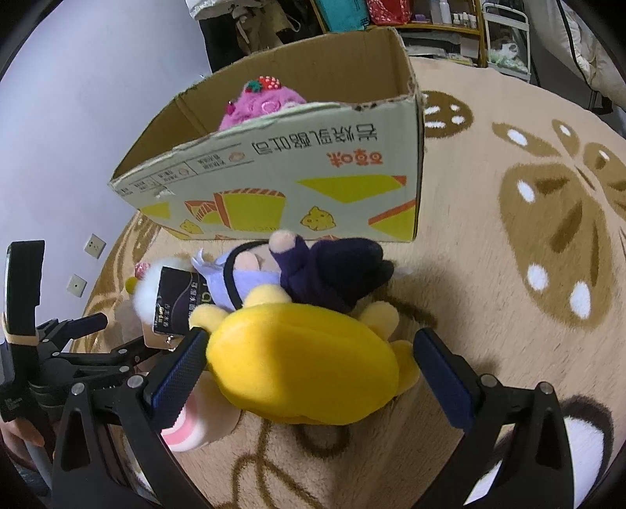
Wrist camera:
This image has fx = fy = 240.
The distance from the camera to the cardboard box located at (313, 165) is 0.11 meters.
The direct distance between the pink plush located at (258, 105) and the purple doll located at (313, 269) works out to 0.09 meters.
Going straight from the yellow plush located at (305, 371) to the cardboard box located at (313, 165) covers 0.09 meters.
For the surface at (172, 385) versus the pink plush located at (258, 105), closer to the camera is the surface at (172, 385).
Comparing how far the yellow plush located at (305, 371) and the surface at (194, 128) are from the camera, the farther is the surface at (194, 128).
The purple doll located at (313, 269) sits 0.10 meters from the camera.
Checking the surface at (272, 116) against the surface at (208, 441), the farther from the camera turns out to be the surface at (208, 441).
